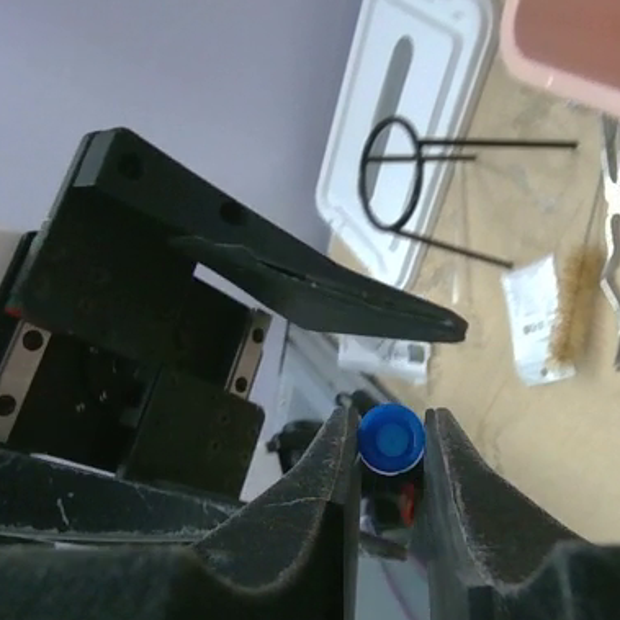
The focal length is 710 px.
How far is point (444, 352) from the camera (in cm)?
67.5
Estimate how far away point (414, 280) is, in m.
0.709
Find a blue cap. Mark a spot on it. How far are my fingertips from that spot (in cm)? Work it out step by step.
Where the fingertips would meet: pixel (393, 418), depth ≈ 15.0 cm
Blue cap: pixel (390, 427), depth ≈ 13.3 cm
Forward = object depth − fingertip depth = 13.3 − 15.0 = -1.7 cm
Right of the fingertips ≈ 0.0 cm
Down from the fingertips ≈ 0.0 cm
Total distance = √(forward² + right² + down²) = √((-1.7)² + 0.0² + 0.0²) = 1.7 cm
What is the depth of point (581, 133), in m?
0.520
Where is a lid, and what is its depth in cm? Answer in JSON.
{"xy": [424, 35], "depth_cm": 64.9}
